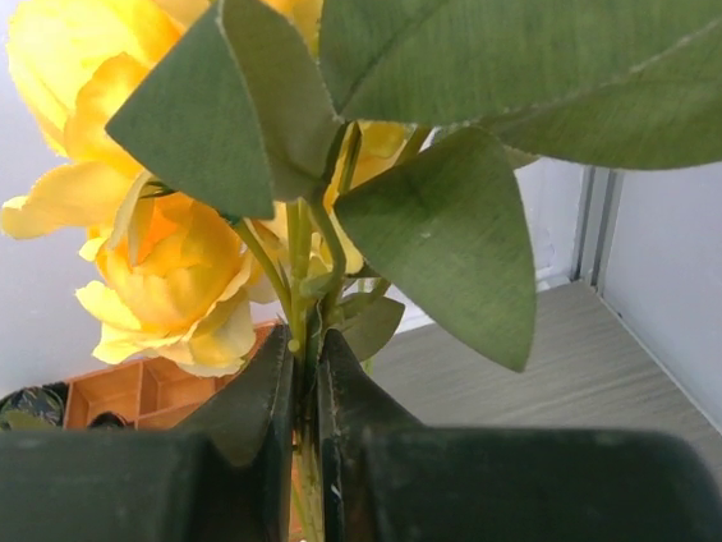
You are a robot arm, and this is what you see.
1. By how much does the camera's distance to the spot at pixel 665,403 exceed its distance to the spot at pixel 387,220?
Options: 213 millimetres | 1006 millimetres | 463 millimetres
463 millimetres
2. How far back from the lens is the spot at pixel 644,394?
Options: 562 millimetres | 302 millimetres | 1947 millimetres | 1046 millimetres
562 millimetres
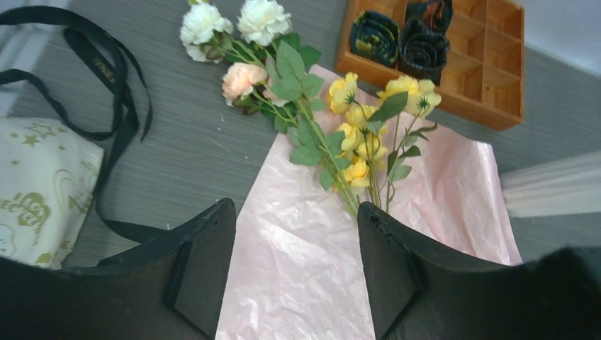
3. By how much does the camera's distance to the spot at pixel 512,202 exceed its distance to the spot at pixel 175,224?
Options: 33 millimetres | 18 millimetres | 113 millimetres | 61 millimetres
113 millimetres
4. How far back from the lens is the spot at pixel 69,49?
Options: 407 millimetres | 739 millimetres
407 millimetres
